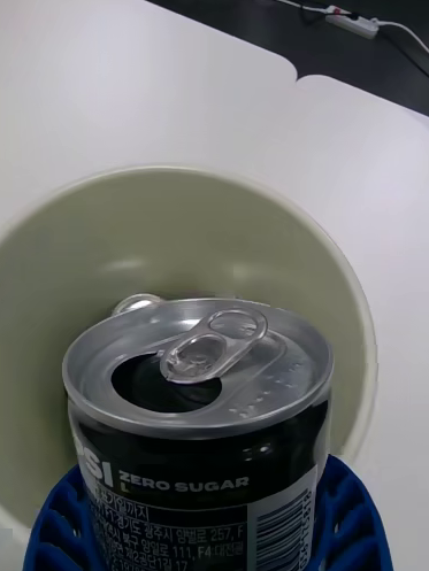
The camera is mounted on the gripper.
Prompt: Can you tell me which is farther away, the green bin at <18, 286> or the surface at <70, 294>? Tell me briefly.
Response: The surface at <70, 294>, by depth.

Prompt: Can you tell me which is farther away, the surface at <378, 393> or the surface at <276, 41>? Tell me briefly.
Response: The surface at <276, 41>, by depth.

Prompt: Can you tell me which is farther away, the surface at <226, 7> or the surface at <137, 195>? Tell me briefly.
Response: The surface at <226, 7>, by depth.

Prompt: Estimate the camera's range to the surface at <46, 58>. Answer in centimeters. Tell me briefly.
Response: Around 63.2 centimeters.

Prompt: What depth would a depth sensor at the camera report for the surface at <102, 86>? Answer in centimeters. Tell me briefly.
Response: 61.3 centimeters or so.

